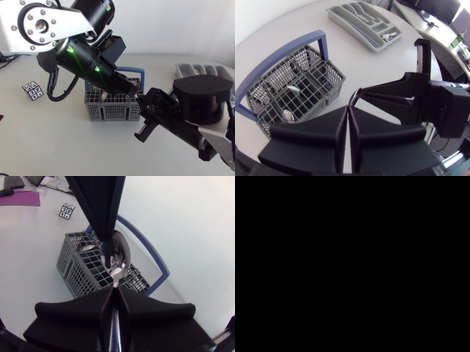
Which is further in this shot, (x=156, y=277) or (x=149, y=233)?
(x=149, y=233)

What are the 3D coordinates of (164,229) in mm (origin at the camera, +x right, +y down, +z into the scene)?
(302, -219, 649)

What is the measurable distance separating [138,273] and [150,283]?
0.907 ft

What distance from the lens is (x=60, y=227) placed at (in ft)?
1.389

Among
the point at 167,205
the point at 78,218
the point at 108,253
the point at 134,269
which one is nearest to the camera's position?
the point at 108,253

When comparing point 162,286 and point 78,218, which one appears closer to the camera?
point 78,218

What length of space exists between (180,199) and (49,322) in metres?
0.786

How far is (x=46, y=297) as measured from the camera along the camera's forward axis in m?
0.225

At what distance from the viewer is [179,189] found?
51.2 centimetres

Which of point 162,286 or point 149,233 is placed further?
point 149,233

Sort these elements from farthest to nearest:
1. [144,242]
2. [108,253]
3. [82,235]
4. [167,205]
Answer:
[167,205], [82,235], [144,242], [108,253]

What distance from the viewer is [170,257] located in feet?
2.174

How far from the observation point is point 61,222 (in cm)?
44.8

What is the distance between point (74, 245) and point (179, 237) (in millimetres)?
621

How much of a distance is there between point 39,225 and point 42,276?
24.0 centimetres

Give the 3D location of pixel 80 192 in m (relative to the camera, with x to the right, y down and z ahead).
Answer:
(-0.044, -0.085, 0.107)

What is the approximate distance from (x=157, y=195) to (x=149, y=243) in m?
0.624

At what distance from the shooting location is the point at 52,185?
0.694 meters

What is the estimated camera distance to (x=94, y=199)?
0.112m

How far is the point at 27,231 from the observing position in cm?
29.2

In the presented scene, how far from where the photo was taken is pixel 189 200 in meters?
0.501

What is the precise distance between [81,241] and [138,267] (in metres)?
0.396

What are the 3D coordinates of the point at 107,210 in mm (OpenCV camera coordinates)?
(-12, -62, 118)
